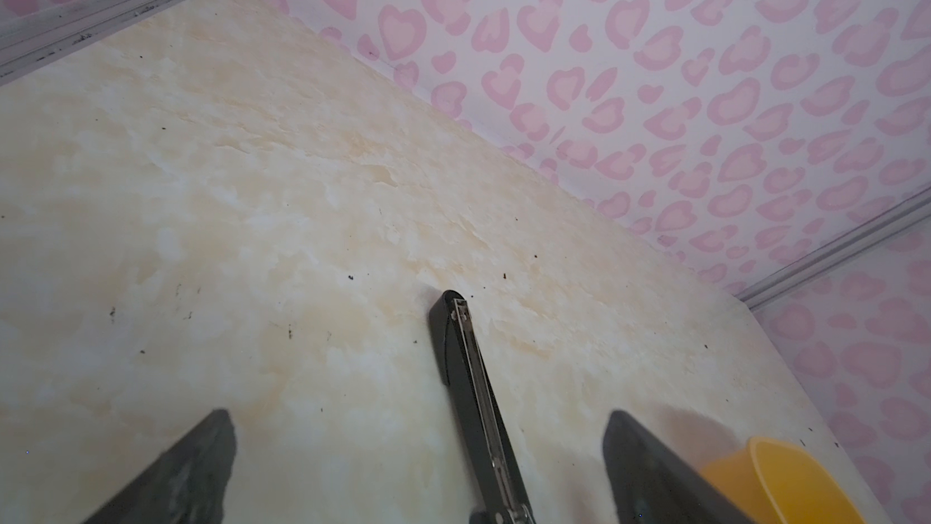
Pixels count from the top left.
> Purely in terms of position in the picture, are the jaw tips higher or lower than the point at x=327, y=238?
lower
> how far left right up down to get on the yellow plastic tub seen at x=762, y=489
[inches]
right: 11.1 inches; down: 9.1 inches
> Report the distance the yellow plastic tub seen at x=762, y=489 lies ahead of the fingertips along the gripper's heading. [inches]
approximately 4.5 inches
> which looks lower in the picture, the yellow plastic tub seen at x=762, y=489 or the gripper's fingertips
the yellow plastic tub seen at x=762, y=489
